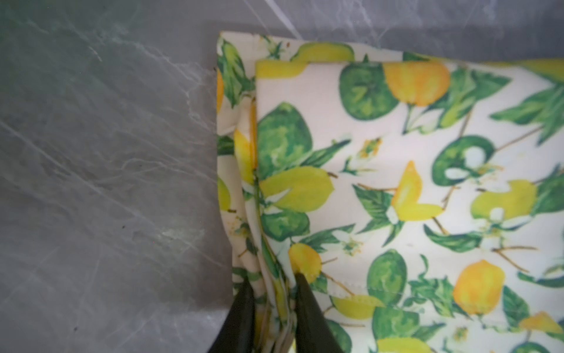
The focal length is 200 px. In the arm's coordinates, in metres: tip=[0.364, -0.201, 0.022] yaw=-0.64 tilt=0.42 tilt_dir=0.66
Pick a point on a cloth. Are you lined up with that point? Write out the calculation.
Cloth: pixel (390, 178)
Going straight down, the gripper lands at: (276, 285)
Gap right in the image ≈ 0.046 m
Gap up in the image ≈ 0.049 m
Image right, in the arm's axes = (cos(yaw), sin(yaw)) = (cos(-0.64), sin(-0.64)) = (0.802, -0.597)
Image up, in the arm's axes = (-sin(yaw), cos(yaw)) = (0.597, 0.802)
Move = gap right × image right + gap up × image up = 0.046 × (0.802, -0.597) + 0.049 × (0.597, 0.802) = (0.066, 0.012) m
Goal = tip + move = (0.364, -0.201) + (0.066, 0.012) = (0.430, -0.189) m
Distance to move = √(0.066² + 0.012²) = 0.067 m
Lined up (within 0.02 m)? 0.067 ≥ 0.02, so no
